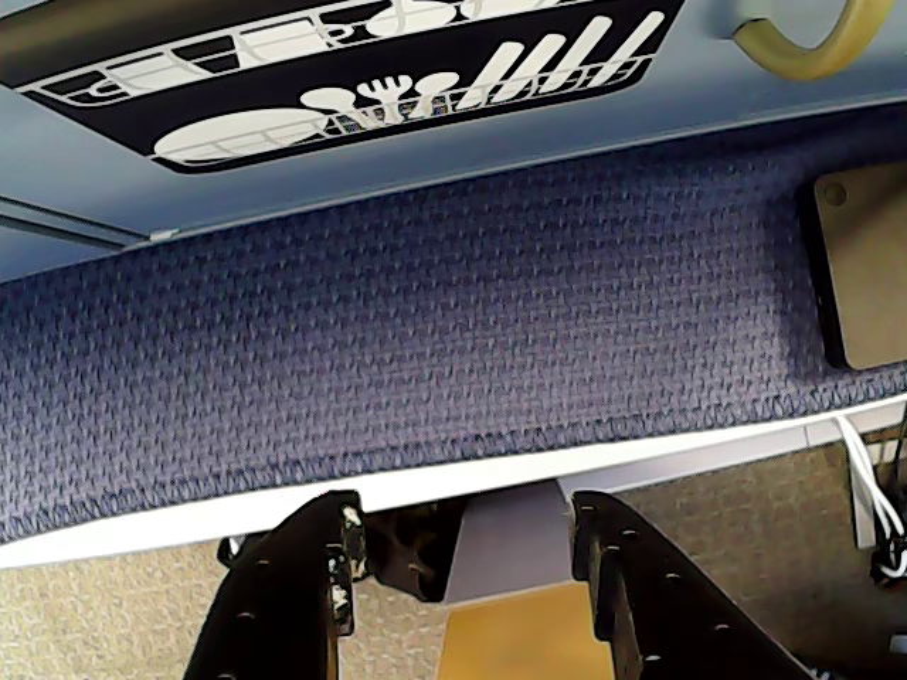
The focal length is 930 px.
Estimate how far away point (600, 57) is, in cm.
20.3
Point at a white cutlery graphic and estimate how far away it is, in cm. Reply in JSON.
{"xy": [383, 91], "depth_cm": 19.8}
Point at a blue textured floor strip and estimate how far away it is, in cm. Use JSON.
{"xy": [427, 325], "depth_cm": 28.8}
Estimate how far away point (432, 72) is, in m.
0.192
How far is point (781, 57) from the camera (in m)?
0.195
